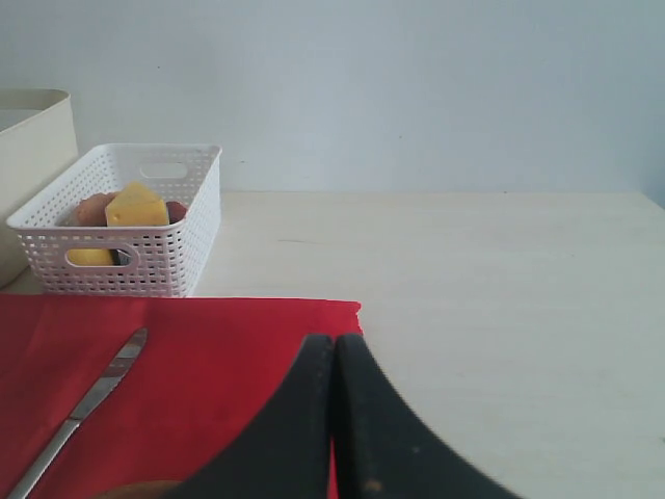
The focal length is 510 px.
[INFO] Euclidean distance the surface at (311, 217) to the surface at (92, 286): 10.6 inches
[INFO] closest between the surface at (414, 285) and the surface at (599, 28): the surface at (414, 285)
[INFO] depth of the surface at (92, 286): 17.8 inches
